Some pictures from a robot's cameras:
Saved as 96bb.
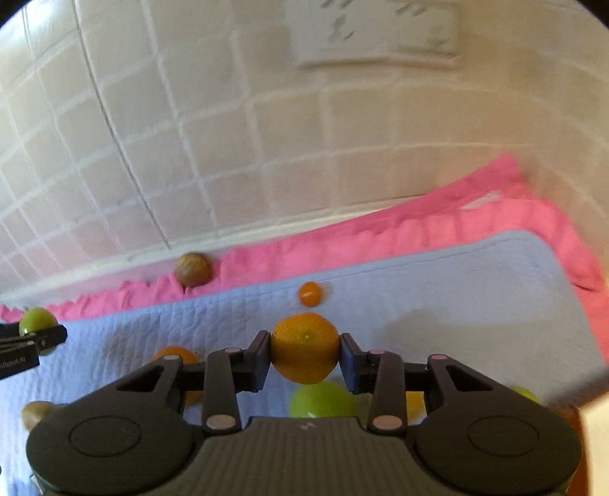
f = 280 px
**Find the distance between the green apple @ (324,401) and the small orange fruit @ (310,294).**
112 mm.

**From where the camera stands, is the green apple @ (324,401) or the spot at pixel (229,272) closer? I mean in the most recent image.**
The green apple @ (324,401).

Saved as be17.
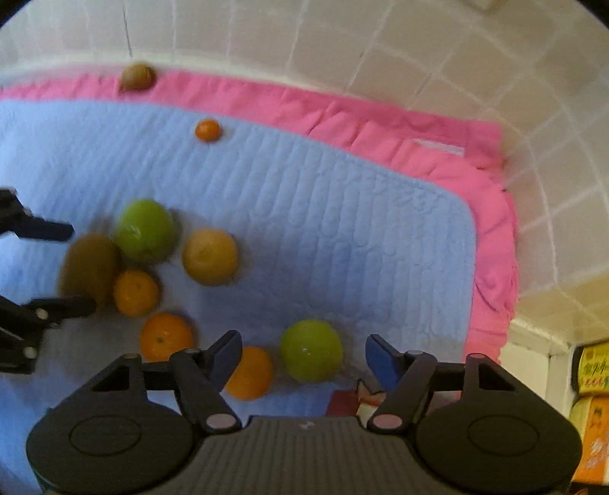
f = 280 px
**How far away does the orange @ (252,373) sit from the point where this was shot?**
176 mm.

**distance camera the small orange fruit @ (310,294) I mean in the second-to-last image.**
270 mm.

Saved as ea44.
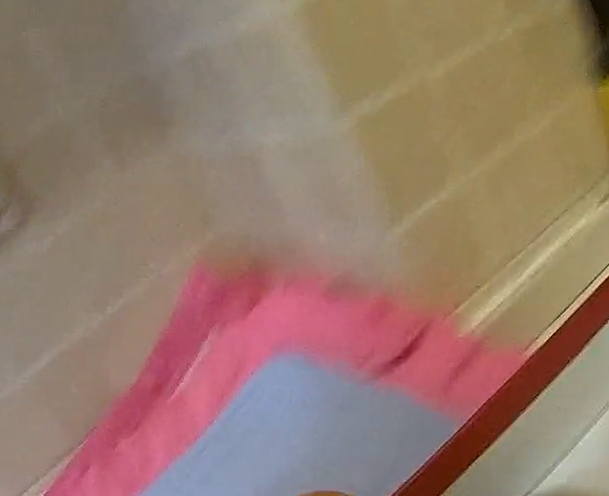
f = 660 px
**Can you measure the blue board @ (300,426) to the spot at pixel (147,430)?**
129 mm.

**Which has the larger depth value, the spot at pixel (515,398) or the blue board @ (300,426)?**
The blue board @ (300,426).

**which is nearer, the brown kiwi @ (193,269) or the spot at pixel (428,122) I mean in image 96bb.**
The spot at pixel (428,122).

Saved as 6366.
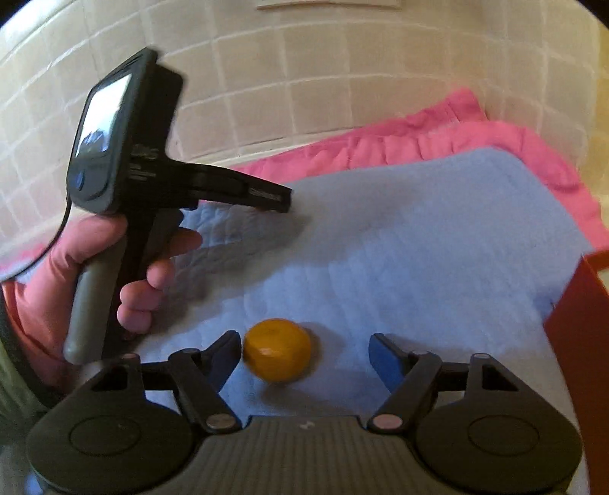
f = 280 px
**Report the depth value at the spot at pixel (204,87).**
259 mm.

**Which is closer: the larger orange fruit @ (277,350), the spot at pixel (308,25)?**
The larger orange fruit @ (277,350).

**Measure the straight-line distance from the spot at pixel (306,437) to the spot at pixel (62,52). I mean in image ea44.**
320 mm.

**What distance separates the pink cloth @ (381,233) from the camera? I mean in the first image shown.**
312 mm.

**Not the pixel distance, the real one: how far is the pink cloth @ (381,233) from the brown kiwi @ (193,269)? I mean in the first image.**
218 mm.

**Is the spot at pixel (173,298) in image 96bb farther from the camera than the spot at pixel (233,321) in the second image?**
Yep.

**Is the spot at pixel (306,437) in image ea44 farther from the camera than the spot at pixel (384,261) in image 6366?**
Yep.

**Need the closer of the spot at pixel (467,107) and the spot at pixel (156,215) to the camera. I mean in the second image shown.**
The spot at pixel (156,215).

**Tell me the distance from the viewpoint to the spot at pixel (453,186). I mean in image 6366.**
264 mm.

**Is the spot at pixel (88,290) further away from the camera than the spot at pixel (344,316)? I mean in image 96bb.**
Yep.

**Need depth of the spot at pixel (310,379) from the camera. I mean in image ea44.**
433 mm.

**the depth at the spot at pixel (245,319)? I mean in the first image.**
277 mm.

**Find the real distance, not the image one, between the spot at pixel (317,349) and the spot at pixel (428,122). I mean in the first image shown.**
269 mm.

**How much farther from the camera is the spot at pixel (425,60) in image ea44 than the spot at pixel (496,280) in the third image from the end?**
155 mm.

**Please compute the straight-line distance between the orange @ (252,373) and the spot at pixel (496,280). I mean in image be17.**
229 mm.

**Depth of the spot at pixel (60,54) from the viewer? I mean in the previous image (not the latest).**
445 mm.

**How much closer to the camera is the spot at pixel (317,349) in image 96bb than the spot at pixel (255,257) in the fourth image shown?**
104 mm.

